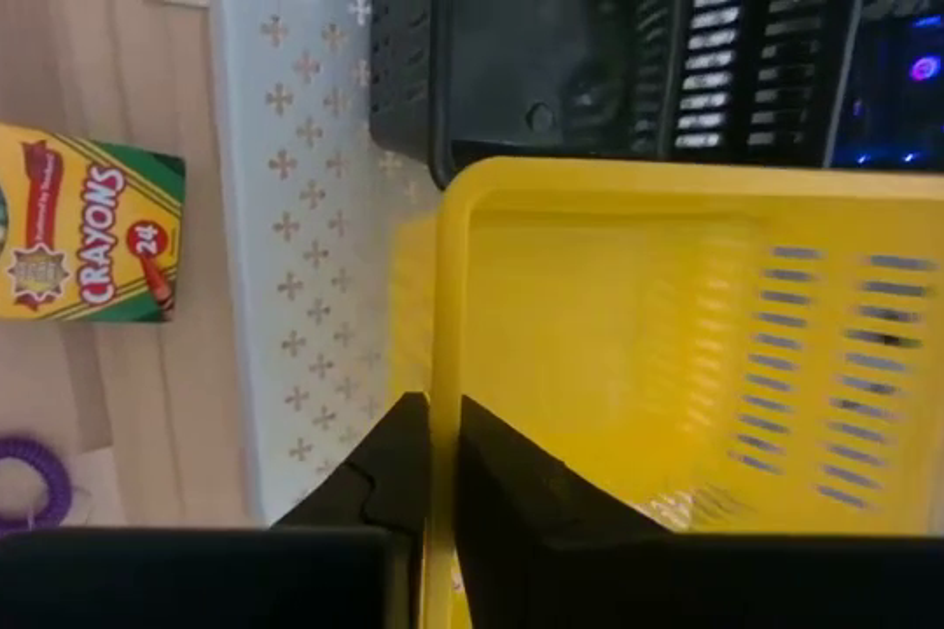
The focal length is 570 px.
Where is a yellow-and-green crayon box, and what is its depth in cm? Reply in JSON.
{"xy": [35, 215], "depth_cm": 20.9}
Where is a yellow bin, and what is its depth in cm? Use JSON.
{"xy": [696, 317], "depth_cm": 18.0}
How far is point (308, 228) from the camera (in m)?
0.148
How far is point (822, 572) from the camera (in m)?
0.035
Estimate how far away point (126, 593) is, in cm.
3.7
